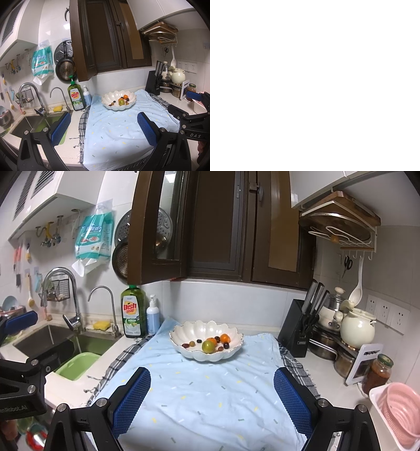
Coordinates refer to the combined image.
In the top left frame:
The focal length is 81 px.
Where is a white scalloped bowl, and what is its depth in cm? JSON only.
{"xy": [131, 95], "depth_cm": 67.1}
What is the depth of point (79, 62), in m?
0.396
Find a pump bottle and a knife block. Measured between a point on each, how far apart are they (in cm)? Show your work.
Pump bottle: at (87, 95), depth ≈ 67.3 cm
Knife block: at (154, 81), depth ≈ 62.2 cm
Gap in the image plane ≈ 60.8 cm
Depth gap = 67.3 - 62.2 = 5.1 cm
Straight-line distance = √(gap in the image plane² + depth gap²) = √(60.8² + 5.1²) = 61.0 cm
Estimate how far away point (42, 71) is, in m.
0.533
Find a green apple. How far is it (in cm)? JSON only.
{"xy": [121, 102], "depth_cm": 60.0}
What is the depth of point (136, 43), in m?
0.747
